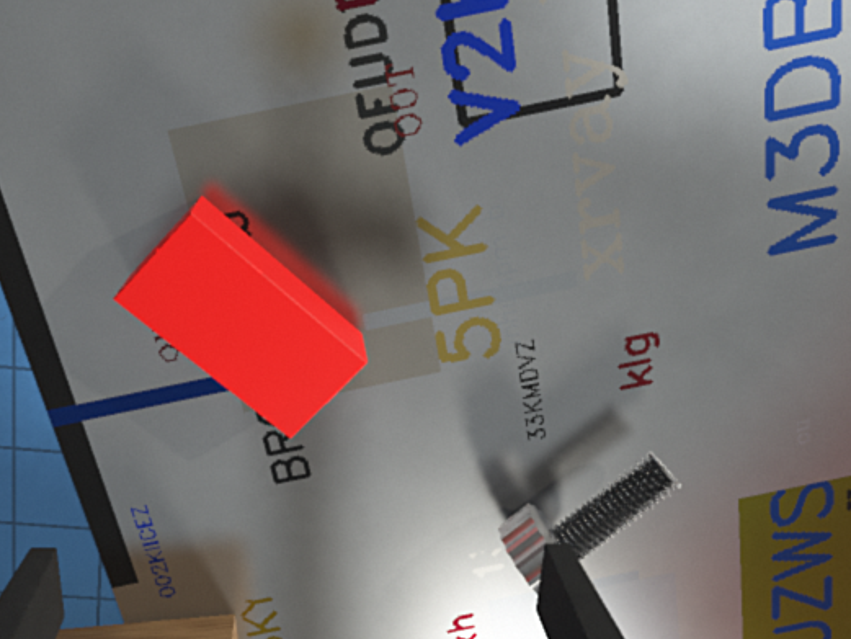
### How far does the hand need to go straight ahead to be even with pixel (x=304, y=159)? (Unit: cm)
11.2

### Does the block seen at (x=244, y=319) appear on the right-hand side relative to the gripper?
nope

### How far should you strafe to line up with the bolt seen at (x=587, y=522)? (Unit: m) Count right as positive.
0.100

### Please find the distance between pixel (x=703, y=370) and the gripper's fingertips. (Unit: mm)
187

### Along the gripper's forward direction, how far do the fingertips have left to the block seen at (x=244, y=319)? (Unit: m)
0.086

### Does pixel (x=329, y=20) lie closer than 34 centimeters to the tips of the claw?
yep

